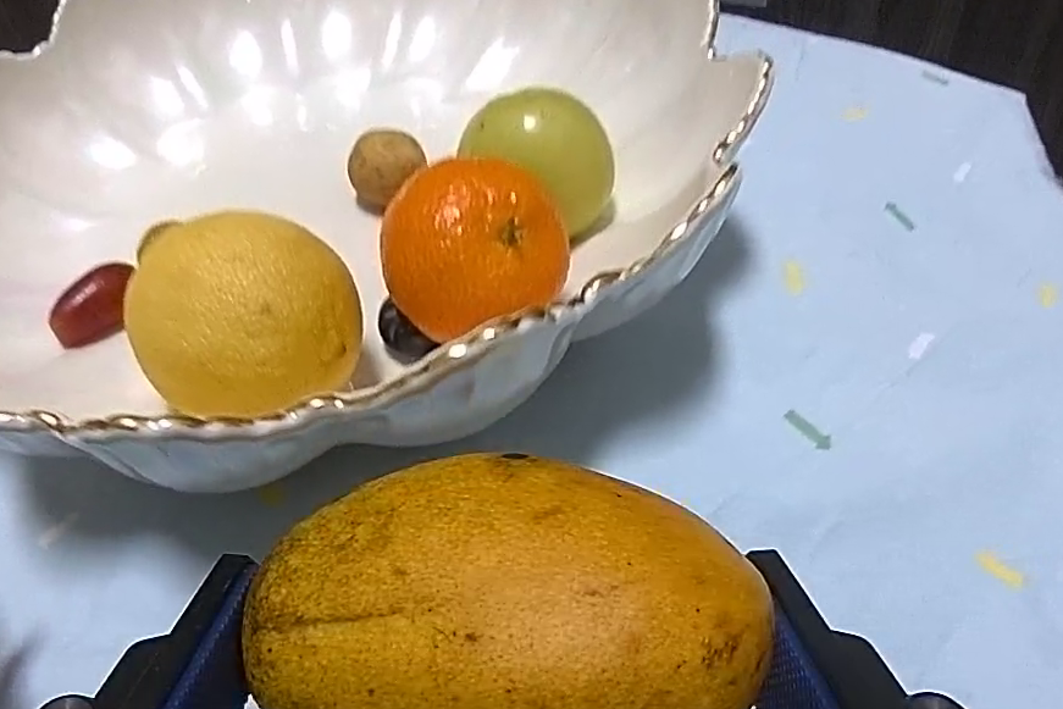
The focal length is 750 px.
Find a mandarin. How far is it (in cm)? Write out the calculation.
Location: (475, 238)
Endpoints: (383, 274), (556, 207)
Apparent size = √((556 - 383)² + (274 - 207)²) = 186 px
Actual size ≈ 4.5 cm
Depth = focal length × actual size / apparent size = 750 × 4.5 / 186 = 18.1 cm
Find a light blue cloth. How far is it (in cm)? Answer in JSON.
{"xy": [902, 293], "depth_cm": 22.1}
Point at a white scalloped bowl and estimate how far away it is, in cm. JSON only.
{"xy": [231, 83], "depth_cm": 29.5}
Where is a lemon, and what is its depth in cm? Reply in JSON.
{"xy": [244, 315], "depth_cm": 15.4}
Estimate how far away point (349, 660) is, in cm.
8.9
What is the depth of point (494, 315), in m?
0.173
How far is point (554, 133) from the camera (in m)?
0.204
